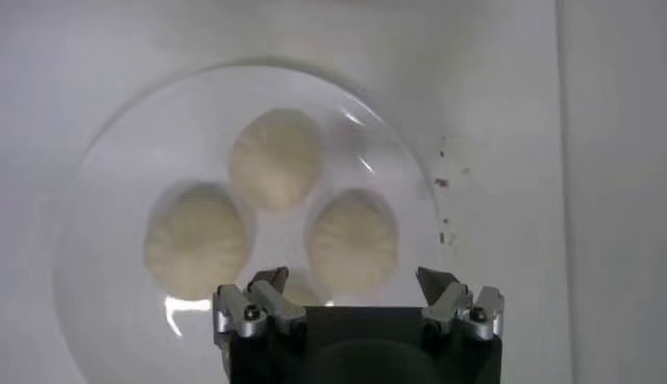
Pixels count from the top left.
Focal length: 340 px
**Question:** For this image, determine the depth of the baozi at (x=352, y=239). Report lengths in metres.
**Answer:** 0.321 metres.

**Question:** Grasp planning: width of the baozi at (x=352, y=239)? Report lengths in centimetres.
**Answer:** 8.8 centimetres.

